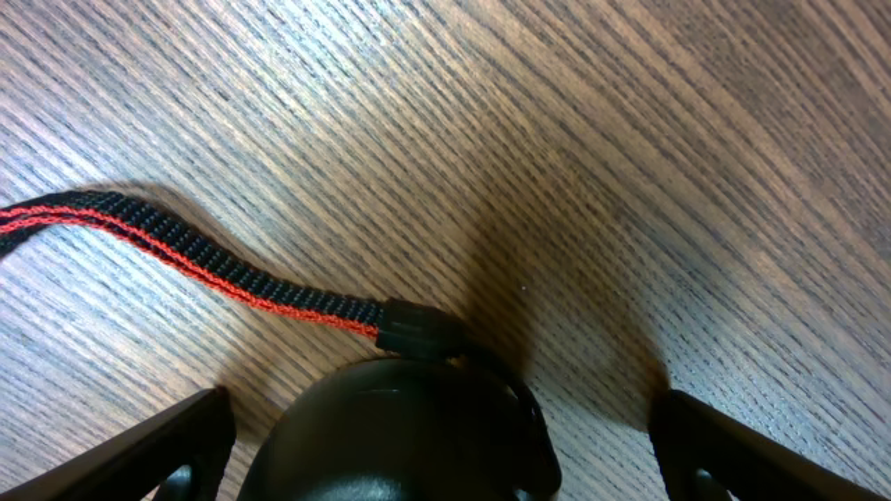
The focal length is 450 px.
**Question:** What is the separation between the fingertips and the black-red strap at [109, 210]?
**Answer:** 7.4 cm

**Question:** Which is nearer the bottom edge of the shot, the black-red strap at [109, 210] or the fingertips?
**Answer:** the fingertips

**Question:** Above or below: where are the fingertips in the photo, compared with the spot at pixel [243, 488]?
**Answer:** above

